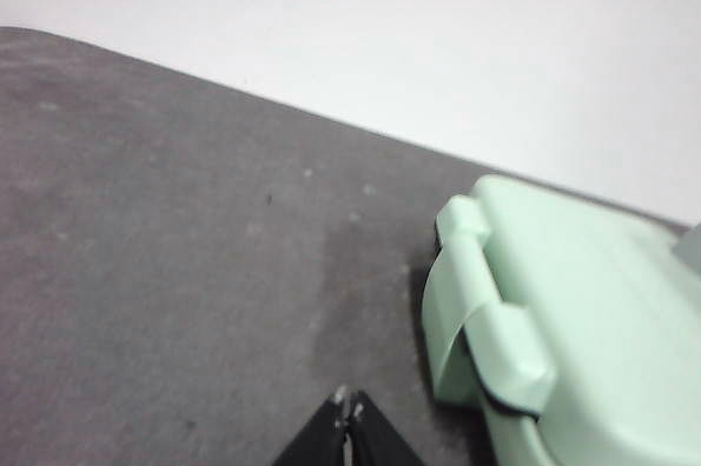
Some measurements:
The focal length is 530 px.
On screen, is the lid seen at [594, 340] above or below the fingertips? In the picture, the lid seen at [594, 340] is above the fingertips.
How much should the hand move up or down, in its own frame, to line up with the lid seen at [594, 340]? Move 38 mm down.
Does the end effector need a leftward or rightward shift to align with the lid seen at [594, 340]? Easy: right.
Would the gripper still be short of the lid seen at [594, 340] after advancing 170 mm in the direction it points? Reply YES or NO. NO.
